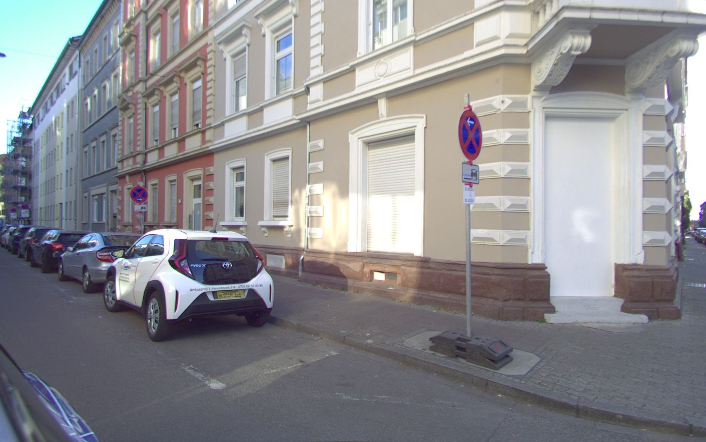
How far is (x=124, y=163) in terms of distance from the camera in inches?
792

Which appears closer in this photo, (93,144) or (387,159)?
(387,159)

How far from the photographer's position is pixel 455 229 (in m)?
6.54

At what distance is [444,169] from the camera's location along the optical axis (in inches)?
264

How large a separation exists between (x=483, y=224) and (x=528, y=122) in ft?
5.76

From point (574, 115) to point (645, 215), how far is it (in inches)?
76.8

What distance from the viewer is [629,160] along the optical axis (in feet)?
19.9

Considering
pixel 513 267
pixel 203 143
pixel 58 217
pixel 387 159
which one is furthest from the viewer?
pixel 58 217

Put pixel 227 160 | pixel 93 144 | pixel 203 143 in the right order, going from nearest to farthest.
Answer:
pixel 227 160 < pixel 203 143 < pixel 93 144

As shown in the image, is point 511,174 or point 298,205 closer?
point 511,174

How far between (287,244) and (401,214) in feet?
12.8

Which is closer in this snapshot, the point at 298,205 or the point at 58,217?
the point at 298,205

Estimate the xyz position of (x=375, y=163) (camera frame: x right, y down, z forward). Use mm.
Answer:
(623, -1223, 8247)

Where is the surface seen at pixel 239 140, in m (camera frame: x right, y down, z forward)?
(-3.51, -2.50, 11.90)

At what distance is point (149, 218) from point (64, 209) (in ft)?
69.0

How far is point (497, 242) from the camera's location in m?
6.01

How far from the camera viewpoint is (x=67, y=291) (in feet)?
28.6

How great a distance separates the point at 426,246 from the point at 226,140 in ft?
27.2

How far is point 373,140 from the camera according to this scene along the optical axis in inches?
326

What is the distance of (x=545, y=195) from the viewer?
5.97 metres

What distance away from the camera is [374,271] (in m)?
7.92

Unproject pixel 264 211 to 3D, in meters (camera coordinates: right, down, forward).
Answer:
(-2.49, -0.24, 11.02)

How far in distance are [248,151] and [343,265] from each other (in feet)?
18.3
